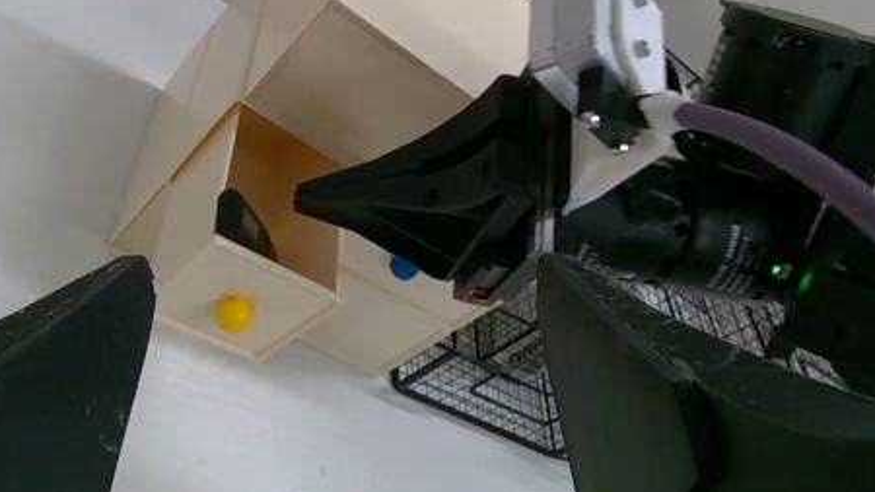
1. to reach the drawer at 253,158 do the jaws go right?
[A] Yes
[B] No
B
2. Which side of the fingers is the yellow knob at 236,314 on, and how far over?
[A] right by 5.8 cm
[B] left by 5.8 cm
B
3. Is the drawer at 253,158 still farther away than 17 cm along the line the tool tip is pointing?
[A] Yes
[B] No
A
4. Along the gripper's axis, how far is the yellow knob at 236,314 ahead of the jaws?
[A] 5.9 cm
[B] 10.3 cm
B
